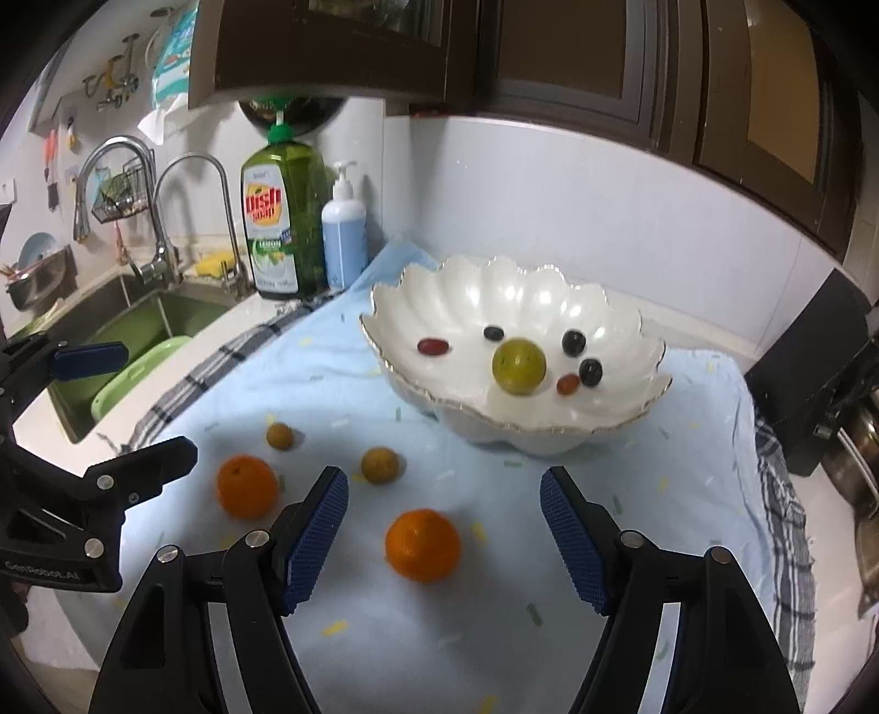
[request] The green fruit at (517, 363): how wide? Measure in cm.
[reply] 4.8 centimetres
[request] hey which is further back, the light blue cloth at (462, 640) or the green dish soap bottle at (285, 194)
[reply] the green dish soap bottle
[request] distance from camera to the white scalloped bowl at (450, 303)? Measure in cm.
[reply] 39.2 centimetres
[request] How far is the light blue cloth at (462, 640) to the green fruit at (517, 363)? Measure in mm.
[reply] 212 millimetres
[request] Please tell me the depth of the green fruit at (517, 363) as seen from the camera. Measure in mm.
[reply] 278 millimetres
